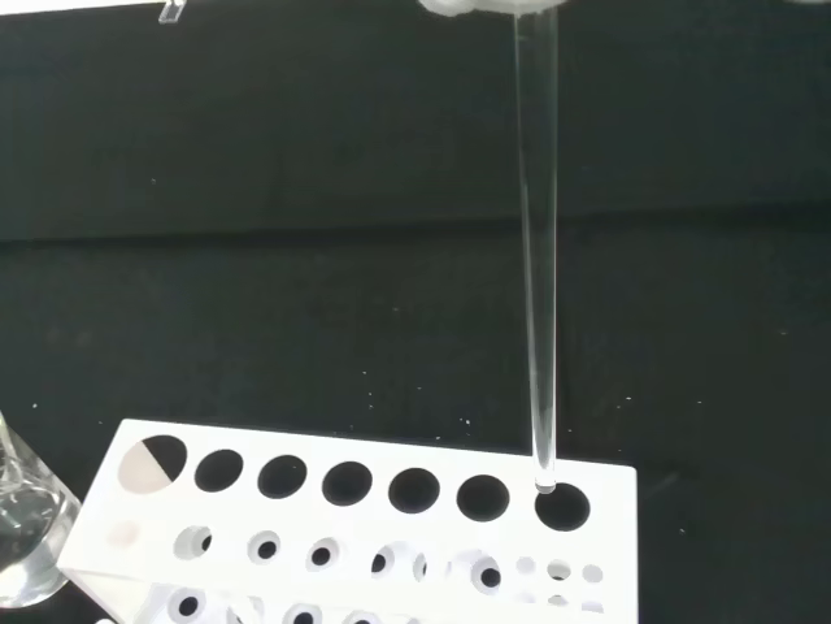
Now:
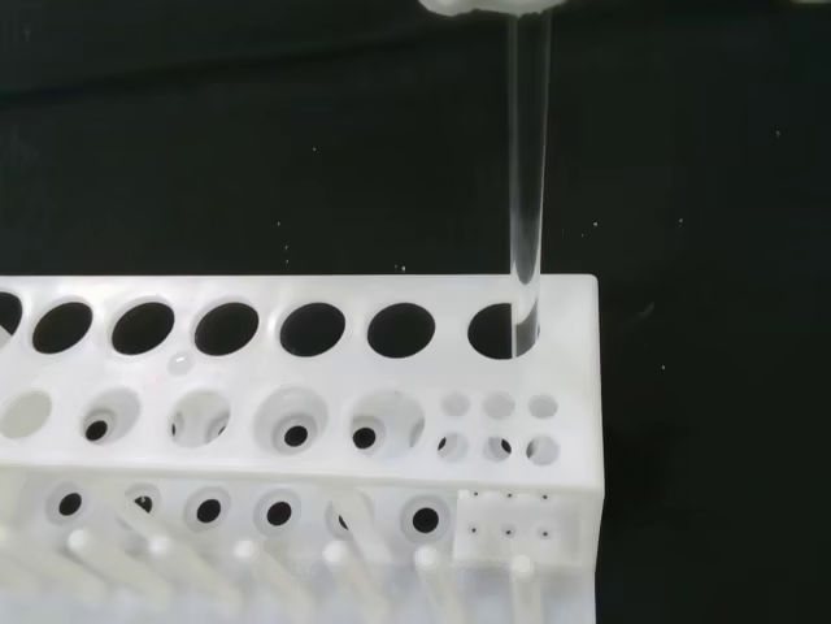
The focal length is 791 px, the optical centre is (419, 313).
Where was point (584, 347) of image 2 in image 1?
[626, 528]
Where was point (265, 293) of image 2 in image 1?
[375, 456]
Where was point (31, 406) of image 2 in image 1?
[196, 533]
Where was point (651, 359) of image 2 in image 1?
[671, 523]
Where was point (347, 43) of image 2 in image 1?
[426, 218]
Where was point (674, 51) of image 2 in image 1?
[699, 253]
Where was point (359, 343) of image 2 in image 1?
[450, 506]
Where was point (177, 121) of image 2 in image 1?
[282, 274]
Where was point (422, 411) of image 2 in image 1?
[500, 568]
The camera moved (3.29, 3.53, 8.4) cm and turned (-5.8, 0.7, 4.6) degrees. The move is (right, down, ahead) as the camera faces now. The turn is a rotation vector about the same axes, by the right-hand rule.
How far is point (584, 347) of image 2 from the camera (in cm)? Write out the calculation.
In image 1: (626, 528)
Lens distortion: small
With the camera's turn undone = (626, 528) rotated by (5.8, -0.7, -4.6) degrees = (625, 427)
Disparity in y = 427 - 347 = 80 px
Pixels from centre = 427 - 313 = 114 px
Depth = (focal length * move down - pixels from centre * move ahead) / disparity = (791 * 3.53 - 114 * 8.4) / 80 = (2792.23 - 957.6) / 80 = 1834.63 / 80 = 22.9 cm
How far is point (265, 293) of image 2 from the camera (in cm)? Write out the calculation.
In image 1: (375, 456)
Lens distortion: small
With the camera's turn undone = (375, 456) rotated by (5.8, -0.7, -4.6) degrees = (374, 378)
Disparity in x = 374 - 265 = 109 px
Pixels from centre = 374 - 419 = -45 px
Depth = (focal length * move right - pixels from centre * move ahead) / disparity = (791 * 3.29 - (-45) * 8.4) / 109 = (2602.39 - (-378)) / 109 = 2980.39 / 109 = 27.3 cm
